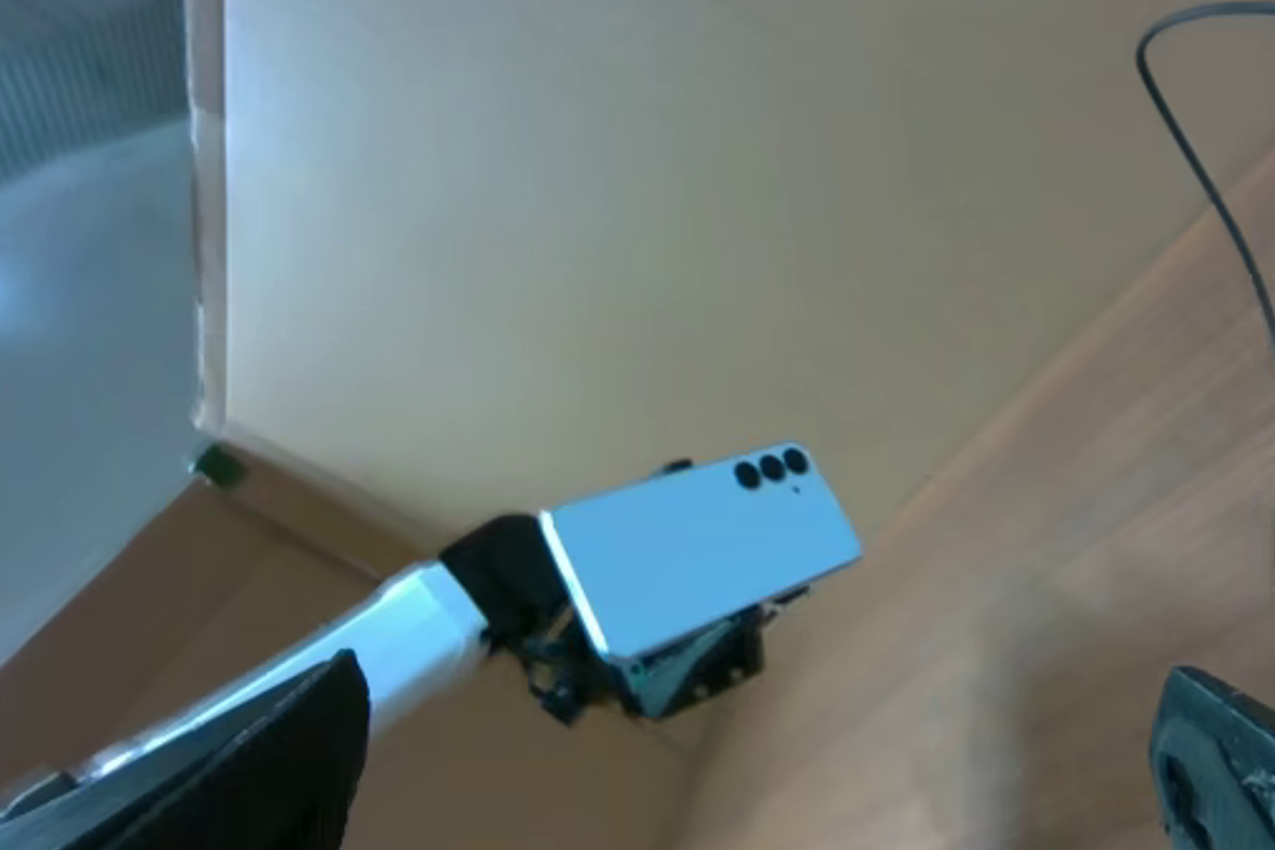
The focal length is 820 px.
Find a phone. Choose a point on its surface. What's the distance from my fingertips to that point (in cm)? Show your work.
Where the fingertips would meet: pixel (759, 702), depth ≈ 9.5 cm
Phone: pixel (700, 541), depth ≈ 35.7 cm
Ahead = object depth - fingertip depth = 35.7 - 9.5 = 26.2 cm
Right of the fingertips ≈ -2.6 cm
Down from the fingertips ≈ 2.6 cm
Total distance = √(ahead² + right² + down²) = √(26.2² + (-2.6)² + 2.6²) = 26.5 cm
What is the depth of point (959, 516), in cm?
68.4
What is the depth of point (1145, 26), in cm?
50.9
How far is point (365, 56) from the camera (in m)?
0.680
